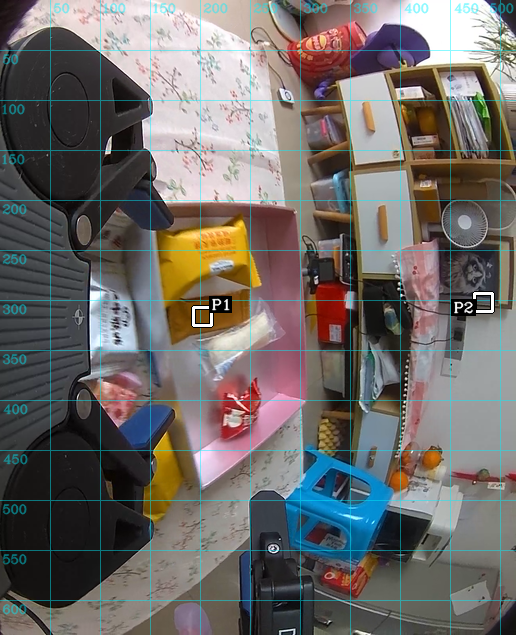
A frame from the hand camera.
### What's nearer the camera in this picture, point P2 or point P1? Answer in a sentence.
When point P2 and point P1 are compared by distance to the camera, the closer is point P1.

